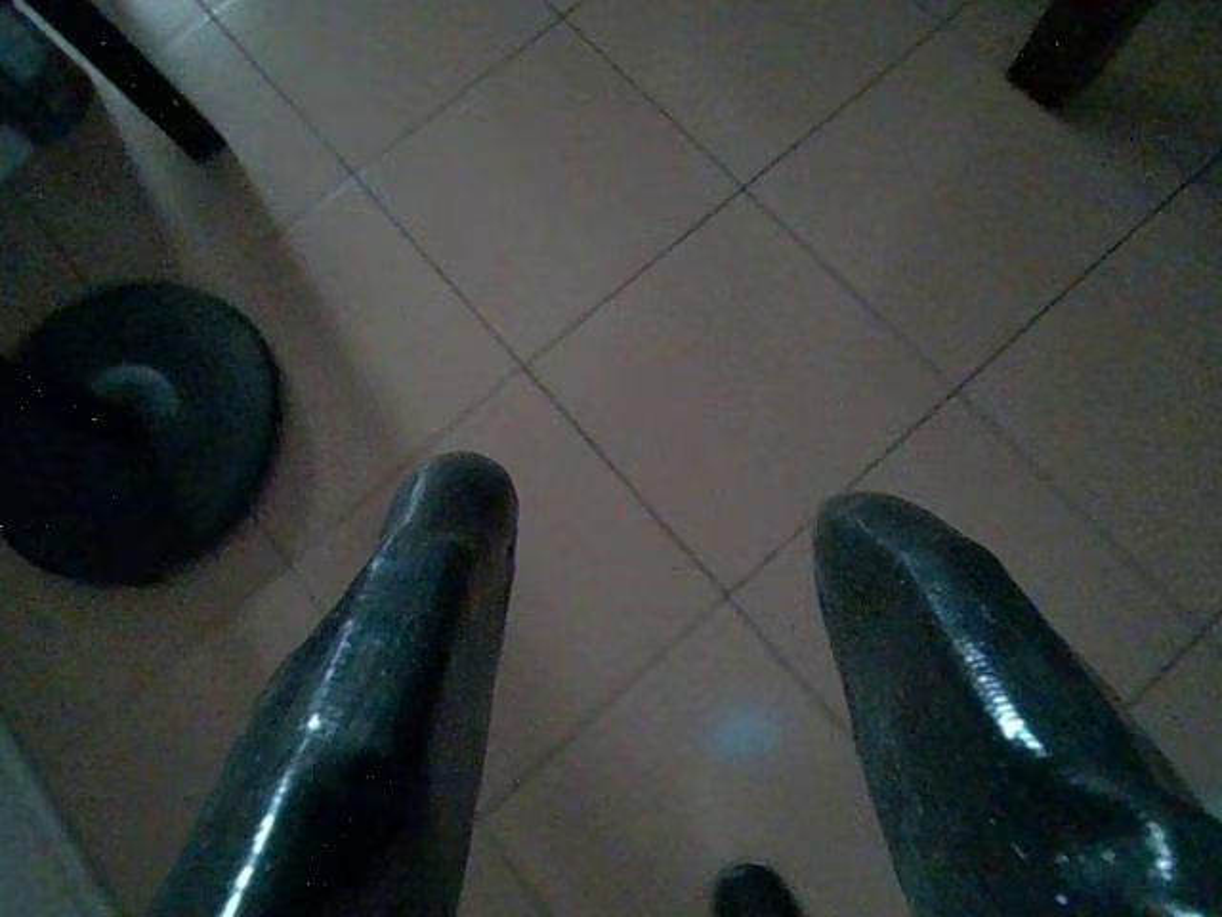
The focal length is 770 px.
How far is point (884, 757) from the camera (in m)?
0.082
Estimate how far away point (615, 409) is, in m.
0.748
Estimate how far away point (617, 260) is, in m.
0.778
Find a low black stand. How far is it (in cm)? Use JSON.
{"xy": [142, 400], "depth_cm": 79.5}
